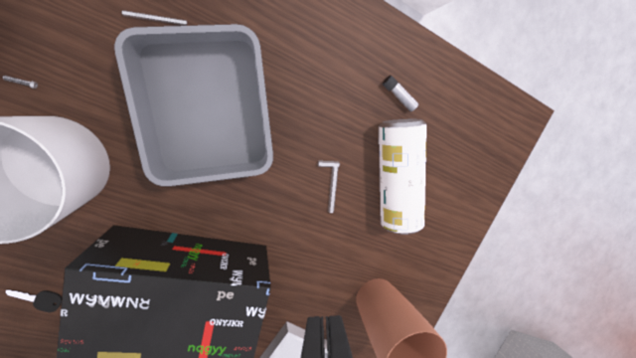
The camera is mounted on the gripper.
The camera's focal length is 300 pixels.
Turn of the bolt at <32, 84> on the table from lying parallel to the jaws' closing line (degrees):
18
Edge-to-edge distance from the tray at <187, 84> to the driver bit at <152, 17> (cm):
1.0
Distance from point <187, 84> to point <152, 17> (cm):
6.6
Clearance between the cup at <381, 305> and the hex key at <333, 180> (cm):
12.2
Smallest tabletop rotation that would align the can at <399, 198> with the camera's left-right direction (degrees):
86
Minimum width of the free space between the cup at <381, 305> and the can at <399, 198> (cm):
8.4
